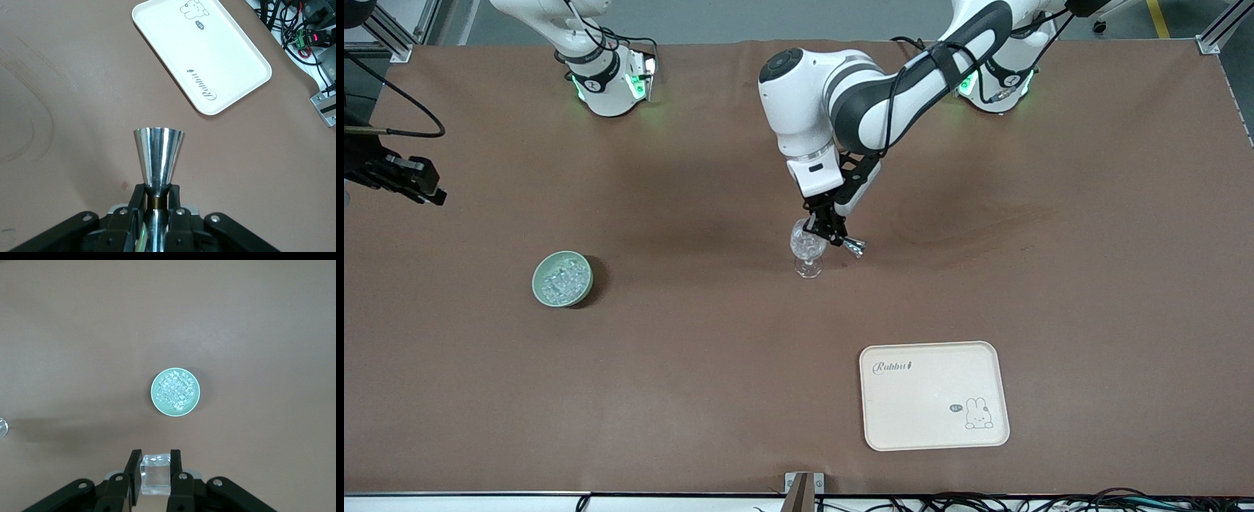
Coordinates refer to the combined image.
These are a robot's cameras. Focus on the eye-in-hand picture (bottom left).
[request] Grasp planning: width of the bowl at x=176, y=393 in metres?
[reply] ~0.136 m
[request] Tell me the distance from the viewpoint to the bowl at x=176, y=393. Measure in metres.
[reply] ~0.582 m
